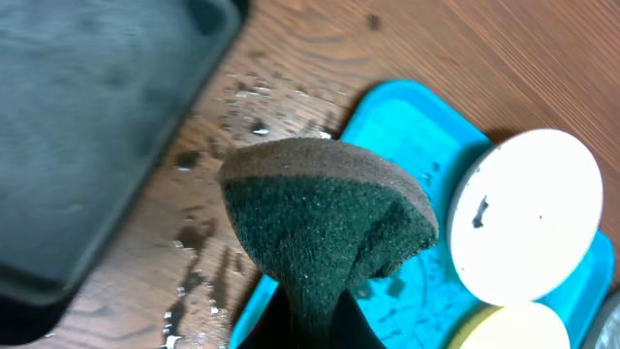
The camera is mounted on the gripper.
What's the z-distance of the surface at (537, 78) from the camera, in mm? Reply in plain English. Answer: From the lens, the surface at (537, 78) is about 340 millimetres away.
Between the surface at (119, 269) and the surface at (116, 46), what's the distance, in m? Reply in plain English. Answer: The distance from the surface at (119, 269) to the surface at (116, 46) is 0.162 metres.
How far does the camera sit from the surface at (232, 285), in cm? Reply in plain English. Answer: Seen from the camera, the surface at (232, 285) lies at a depth of 26.3 centimetres.
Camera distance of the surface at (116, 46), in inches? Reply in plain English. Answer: From where the picture was taken, the surface at (116, 46) is about 8.4 inches away.
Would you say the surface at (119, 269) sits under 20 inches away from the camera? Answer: Yes
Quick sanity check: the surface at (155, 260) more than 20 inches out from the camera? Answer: No
